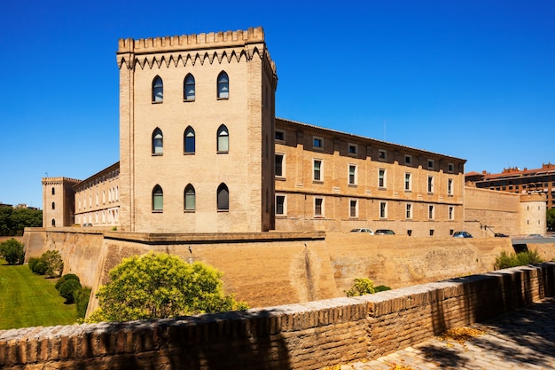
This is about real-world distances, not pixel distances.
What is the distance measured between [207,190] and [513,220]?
192 ft

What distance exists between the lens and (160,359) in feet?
17.0

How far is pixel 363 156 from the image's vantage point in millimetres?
42344

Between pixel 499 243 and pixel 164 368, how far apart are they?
42089 millimetres

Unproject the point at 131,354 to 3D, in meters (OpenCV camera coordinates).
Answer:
(-2.01, 2.33, 5.05)

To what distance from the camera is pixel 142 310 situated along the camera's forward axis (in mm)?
12938

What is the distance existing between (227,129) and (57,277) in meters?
28.8

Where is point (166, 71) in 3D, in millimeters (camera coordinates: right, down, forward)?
(-6562, -6693, 21656)

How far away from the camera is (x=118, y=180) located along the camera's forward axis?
48969 mm

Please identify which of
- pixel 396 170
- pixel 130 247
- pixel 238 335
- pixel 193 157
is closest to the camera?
pixel 238 335

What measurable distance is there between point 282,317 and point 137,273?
9040mm

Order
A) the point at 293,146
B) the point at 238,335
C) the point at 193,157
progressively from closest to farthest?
the point at 238,335, the point at 193,157, the point at 293,146

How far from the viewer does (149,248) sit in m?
16.3

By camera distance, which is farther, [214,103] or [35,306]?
[35,306]

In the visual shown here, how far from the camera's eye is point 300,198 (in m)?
36.4

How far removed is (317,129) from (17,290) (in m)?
31.2

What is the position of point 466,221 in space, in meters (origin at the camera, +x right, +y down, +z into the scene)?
(27.29, 5.24, 52.94)

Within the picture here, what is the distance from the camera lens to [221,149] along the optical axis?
824 inches

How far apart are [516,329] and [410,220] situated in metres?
39.7

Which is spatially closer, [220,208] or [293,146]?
[220,208]

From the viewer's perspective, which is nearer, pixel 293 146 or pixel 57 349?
pixel 57 349

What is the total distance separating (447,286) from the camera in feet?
26.9

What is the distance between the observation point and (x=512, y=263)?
37031mm
